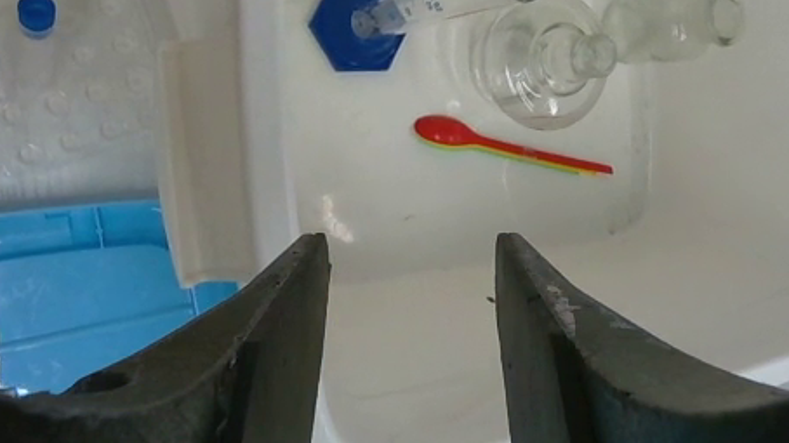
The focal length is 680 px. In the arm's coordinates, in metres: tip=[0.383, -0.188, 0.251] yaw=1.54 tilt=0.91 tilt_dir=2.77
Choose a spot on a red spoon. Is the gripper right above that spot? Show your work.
Red spoon: pixel (440, 131)
Going straight down, the gripper lands at: (240, 183)
Offset right in the image ≈ 0.117 m
Offset up in the image ≈ 0.027 m
Image right, in the arm's axes = (cos(yaw), sin(yaw)) = (cos(1.54), sin(1.54)) = (0.031, 1.000)
Image up, in the arm's axes = (-sin(yaw), cos(yaw)) = (-1.000, 0.031)
Move = offset right × image right + offset up × image up = 0.117 × (0.031, 1.000) + 0.027 × (-1.000, 0.031) = (-0.023, 0.118) m
Goal = tip + move = (0.383, -0.188) + (-0.023, 0.118) = (0.360, -0.070) m
Distance to move = √((-0.023)² + 0.118²) = 0.120 m
Lined up (within 0.02 m)? 0.120 ≥ 0.02, so no
